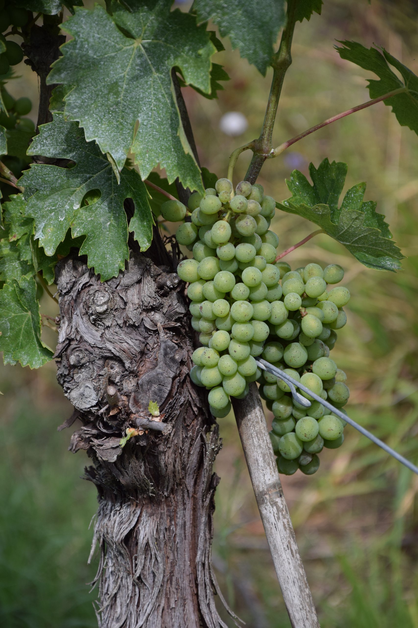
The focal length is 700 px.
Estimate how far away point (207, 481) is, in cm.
47.1
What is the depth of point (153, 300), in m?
0.445
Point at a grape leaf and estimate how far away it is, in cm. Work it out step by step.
Position in the image: (71, 193)
Edges: (37, 135), (126, 258)
Span in the image = sqrt((126 - 37)^2 + (258 - 135)^2) = 152 px
Physical span ≈ 9.3 cm
Depth = focal length * physical span / span in the image = 700 * 9.3 / 152 = 42.8 cm
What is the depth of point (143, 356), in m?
0.443
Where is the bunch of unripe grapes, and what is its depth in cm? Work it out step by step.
Position in the image: (261, 319)
Edges: (209, 188), (316, 470)
Span in the image = sqrt((316 - 209)^2 + (470 - 188)^2) = 302 px
Physical span ≈ 18.4 cm
Depth = focal length * physical span / span in the image = 700 * 18.4 / 302 = 42.6 cm
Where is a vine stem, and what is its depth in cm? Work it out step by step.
Position in the image: (334, 119)
Edges: (269, 155), (406, 87)
Span in the image = sqrt((406 - 269)^2 + (155 - 87)^2) = 153 px
Physical span ≈ 9.4 cm
Depth = focal length * physical span / span in the image = 700 * 9.4 / 153 = 43.0 cm
